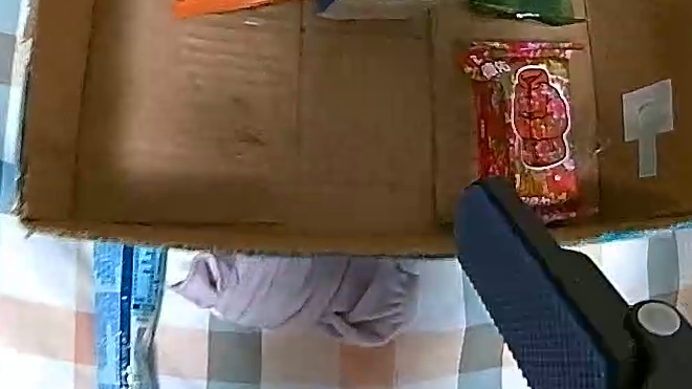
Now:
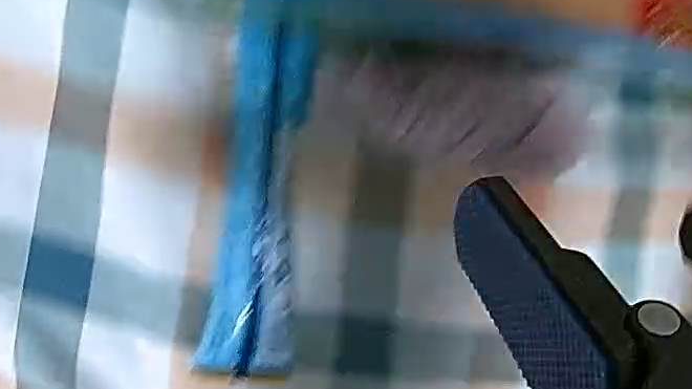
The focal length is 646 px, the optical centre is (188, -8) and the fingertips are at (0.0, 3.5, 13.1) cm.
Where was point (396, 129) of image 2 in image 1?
[242, 303]
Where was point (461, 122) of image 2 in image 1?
[299, 294]
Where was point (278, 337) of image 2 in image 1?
out of view
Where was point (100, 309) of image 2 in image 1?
out of view
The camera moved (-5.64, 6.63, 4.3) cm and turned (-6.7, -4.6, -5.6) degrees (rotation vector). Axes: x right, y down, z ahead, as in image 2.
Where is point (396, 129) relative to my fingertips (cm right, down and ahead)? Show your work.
Match in image 1: (242, 303)
Lens distortion: too large to triangulate
Depth by eye ≈ 27.6 cm
Right of the camera ≈ 9.4 cm
Down from the camera ≈ 6.2 cm
From the fingertips = (right, down, depth) − fingertips = (9.4, 6.2, 27.6) − (0.0, 3.5, 13.1) = (9.4, 2.7, 14.5) cm
Between the fingers? no
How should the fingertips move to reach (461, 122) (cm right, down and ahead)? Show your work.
Match in image 1: (299, 294)
Lens distortion: too large to triangulate
Depth by eye ≈ 27.2 cm
Right of the camera ≈ 12.5 cm
Down from the camera ≈ 5.9 cm
From the fingertips = (right, down, depth) − fingertips = (12.5, 5.9, 27.2) − (0.0, 3.5, 13.1) = (12.5, 2.4, 14.1) cm
Between the fingers? no
